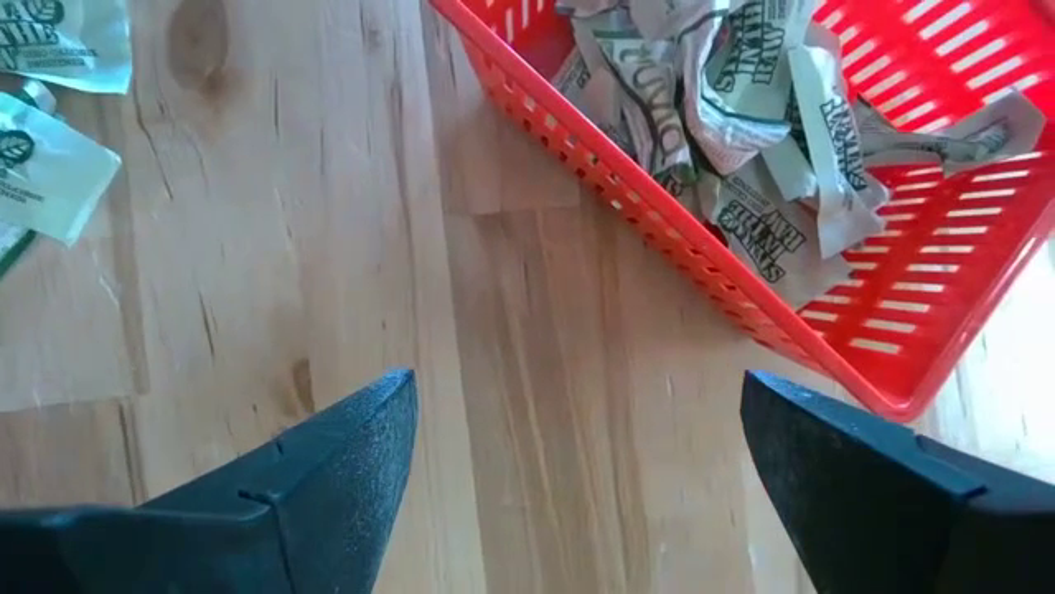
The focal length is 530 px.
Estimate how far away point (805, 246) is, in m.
0.16
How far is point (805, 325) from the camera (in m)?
0.12
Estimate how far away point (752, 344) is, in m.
0.18
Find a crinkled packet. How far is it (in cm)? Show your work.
Position in the image: (767, 225)
Opposite edges: (723, 179), (822, 292)
Size in pixels = sqrt((822 - 723)**2 + (292 - 179)**2) = 150 px
Actual size ~ 4.9 cm
Distance = focal length * actual size / size in pixels = 530 * 4.9 / 150 = 17.3 cm
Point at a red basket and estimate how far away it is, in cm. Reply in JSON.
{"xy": [940, 55], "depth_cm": 15.6}
